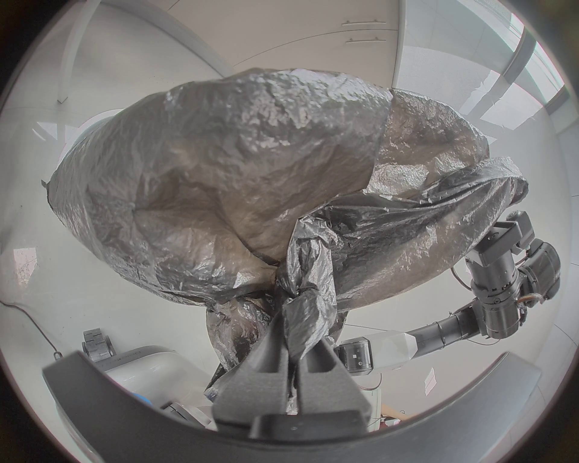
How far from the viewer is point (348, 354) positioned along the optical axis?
26.1cm

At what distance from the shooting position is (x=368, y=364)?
0.228 m
